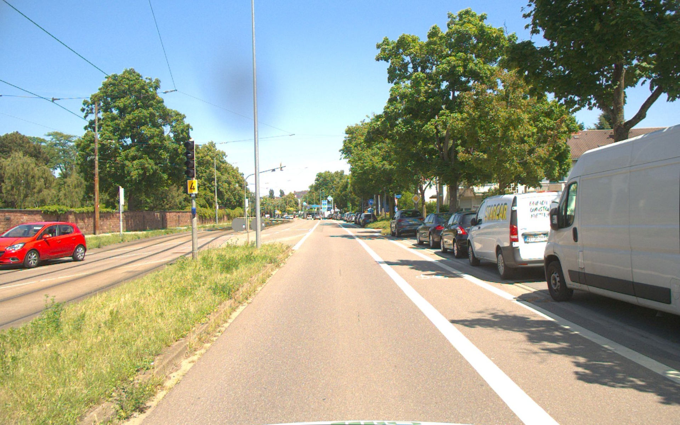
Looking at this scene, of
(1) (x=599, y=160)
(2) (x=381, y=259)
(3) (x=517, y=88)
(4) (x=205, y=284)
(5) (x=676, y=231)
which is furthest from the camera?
(3) (x=517, y=88)

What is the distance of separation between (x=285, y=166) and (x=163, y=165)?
13837 mm

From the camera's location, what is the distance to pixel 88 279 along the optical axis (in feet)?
48.9

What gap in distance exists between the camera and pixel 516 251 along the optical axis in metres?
12.4

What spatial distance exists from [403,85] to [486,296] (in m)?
22.7

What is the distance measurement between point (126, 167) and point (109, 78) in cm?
1307

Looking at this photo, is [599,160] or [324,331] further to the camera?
[599,160]

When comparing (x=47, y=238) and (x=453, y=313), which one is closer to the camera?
(x=453, y=313)

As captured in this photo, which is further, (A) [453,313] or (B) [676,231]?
(A) [453,313]

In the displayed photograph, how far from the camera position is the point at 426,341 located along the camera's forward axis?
673cm

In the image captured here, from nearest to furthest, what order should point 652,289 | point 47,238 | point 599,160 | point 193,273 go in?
point 652,289, point 599,160, point 193,273, point 47,238

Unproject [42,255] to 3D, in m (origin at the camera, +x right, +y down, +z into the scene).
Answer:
(-10.49, 1.54, 19.77)

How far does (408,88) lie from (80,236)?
1767 cm

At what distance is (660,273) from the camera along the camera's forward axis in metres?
6.86

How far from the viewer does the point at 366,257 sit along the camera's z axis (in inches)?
771

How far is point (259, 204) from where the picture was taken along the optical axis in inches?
805

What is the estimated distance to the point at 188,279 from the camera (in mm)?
11190

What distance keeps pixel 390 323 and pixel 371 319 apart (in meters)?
0.47

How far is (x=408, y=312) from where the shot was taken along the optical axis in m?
8.61

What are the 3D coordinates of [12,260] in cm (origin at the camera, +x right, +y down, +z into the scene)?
(-1122, 166, 1929)

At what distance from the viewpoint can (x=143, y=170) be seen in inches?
2309

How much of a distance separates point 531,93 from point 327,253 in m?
9.05

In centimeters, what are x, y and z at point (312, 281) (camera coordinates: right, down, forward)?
(-73, 152, 1269)
